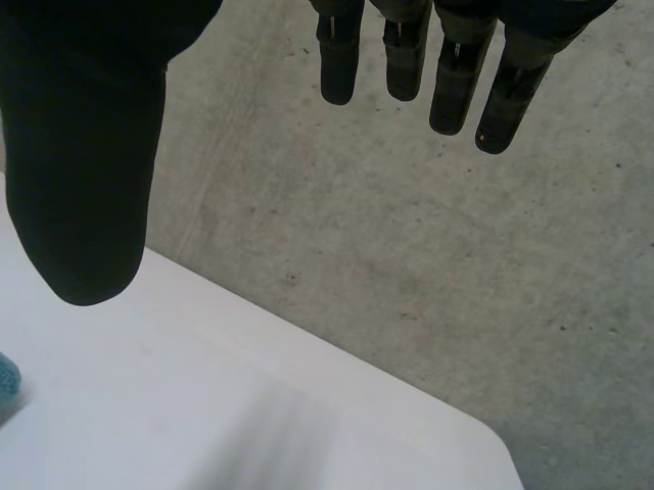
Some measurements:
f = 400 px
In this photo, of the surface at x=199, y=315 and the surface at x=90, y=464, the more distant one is the surface at x=199, y=315.
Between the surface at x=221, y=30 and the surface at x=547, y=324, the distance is 71 cm.
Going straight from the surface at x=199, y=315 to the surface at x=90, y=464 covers 29 cm.
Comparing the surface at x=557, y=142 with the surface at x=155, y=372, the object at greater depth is the surface at x=557, y=142.
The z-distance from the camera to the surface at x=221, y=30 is 65 cm.
